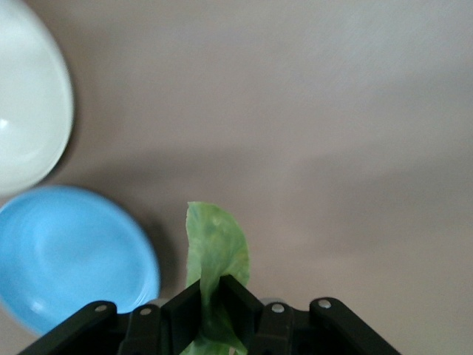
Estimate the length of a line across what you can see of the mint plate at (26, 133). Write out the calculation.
Physical size ≈ 15.9 cm
Edge pixels: (37, 17), (37, 183)
Size in the image = 183 − 17 = 166 px
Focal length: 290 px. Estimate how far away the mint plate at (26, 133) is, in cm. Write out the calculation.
Depth = focal length × physical size / size in the image = 290 × 15.9 / 166 = 27.8 cm
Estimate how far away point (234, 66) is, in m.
0.26
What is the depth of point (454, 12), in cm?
23.7
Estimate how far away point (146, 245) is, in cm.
29.3
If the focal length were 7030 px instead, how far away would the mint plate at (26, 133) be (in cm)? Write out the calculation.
Depth = focal length × physical size / size in the image = 7030 × 15.9 / 166 = 673.4 cm
